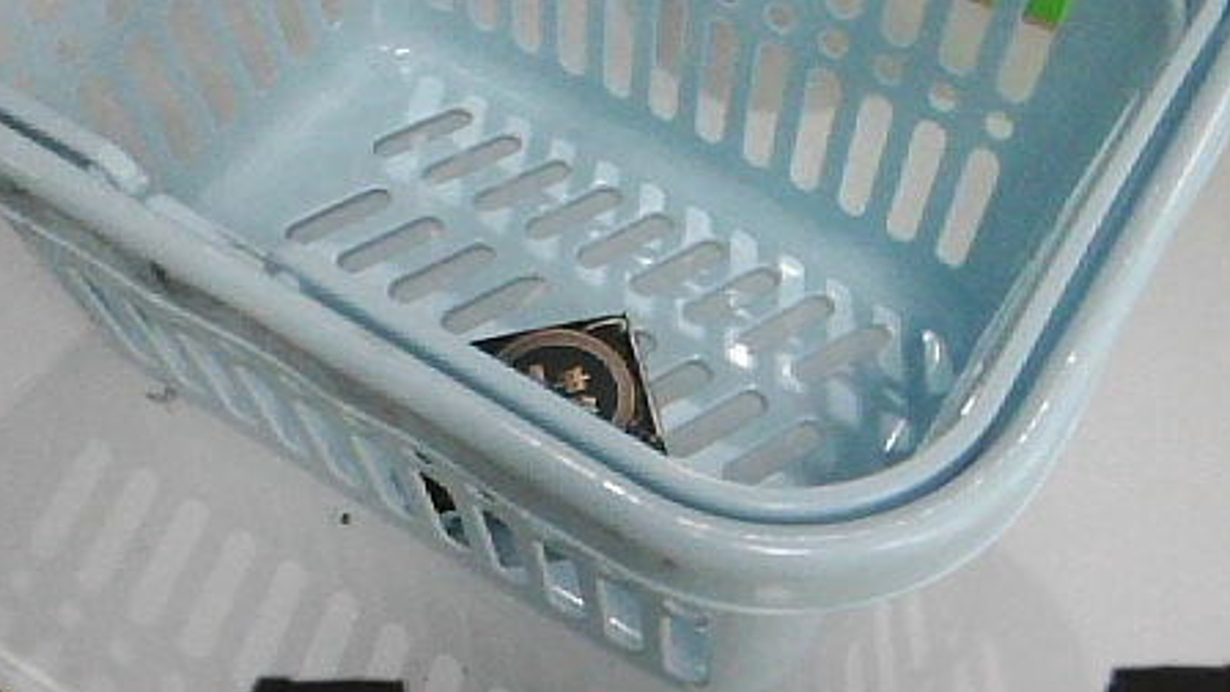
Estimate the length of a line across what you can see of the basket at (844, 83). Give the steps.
Actual size ≈ 22.9 cm
Edge pixels: (23, 230), (1168, 230)
Apparent size = 1168 − 23 = 1145 px
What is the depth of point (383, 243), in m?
0.47
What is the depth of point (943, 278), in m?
0.46
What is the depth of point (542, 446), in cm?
23.3
